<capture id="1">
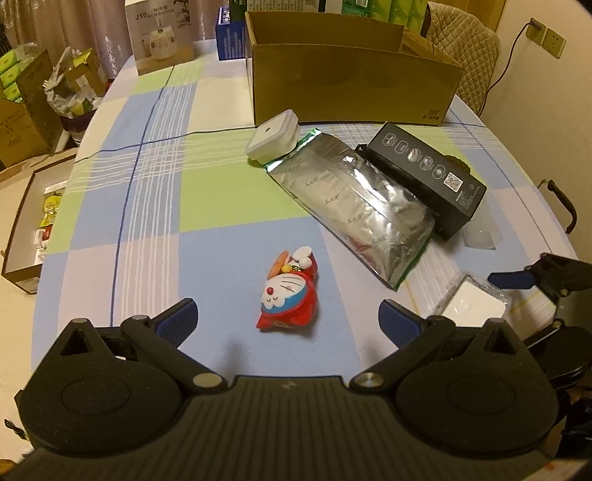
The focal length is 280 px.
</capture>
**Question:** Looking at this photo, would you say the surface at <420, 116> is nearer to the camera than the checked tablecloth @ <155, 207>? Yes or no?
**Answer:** no

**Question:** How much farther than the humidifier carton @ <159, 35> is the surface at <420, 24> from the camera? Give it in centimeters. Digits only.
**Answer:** 13

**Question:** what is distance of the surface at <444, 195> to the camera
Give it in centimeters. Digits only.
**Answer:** 23

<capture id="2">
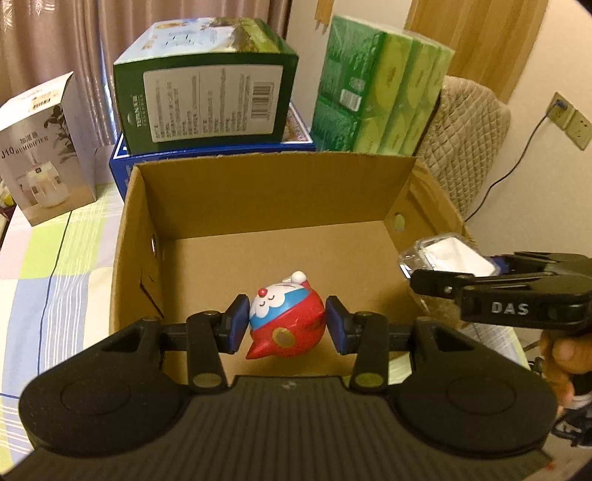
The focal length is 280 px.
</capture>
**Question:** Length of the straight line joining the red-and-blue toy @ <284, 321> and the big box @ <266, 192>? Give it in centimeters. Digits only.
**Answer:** 20

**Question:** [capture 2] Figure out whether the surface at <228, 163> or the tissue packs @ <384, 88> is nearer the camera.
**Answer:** surface at <228, 163>

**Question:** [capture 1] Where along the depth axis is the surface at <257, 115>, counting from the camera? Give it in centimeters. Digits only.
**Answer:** 36

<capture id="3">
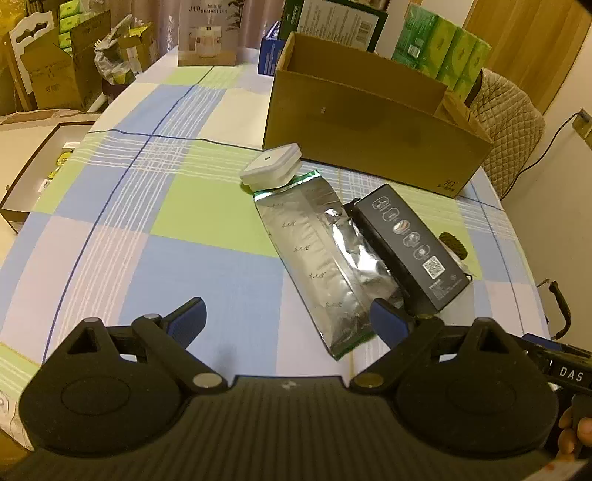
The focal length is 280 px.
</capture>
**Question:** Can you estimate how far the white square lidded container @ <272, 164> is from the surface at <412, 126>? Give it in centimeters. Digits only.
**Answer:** 19

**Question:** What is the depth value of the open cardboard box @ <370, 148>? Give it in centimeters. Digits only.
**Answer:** 35

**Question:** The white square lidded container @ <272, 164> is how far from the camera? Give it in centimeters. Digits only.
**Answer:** 30

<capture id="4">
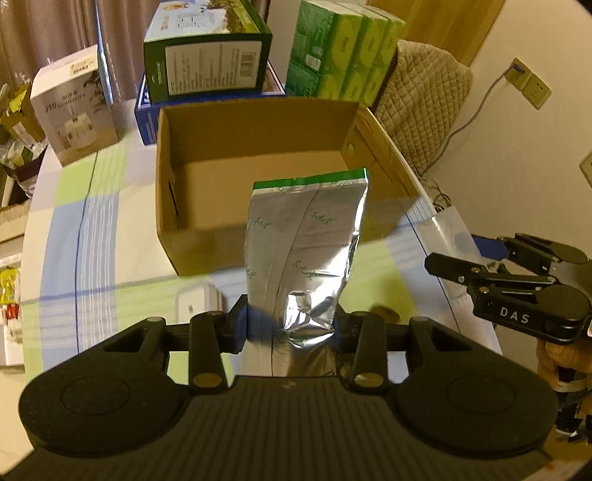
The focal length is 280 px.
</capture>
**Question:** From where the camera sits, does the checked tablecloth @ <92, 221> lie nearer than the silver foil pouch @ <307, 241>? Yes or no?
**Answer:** no

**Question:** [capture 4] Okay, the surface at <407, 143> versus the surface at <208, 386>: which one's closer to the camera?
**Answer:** surface at <208, 386>

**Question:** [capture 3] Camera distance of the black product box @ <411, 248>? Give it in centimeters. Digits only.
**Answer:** 22

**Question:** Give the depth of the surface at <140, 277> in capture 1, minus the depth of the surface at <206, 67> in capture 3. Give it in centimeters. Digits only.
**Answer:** -27

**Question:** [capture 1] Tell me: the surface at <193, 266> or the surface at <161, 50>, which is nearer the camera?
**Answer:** surface at <193, 266>

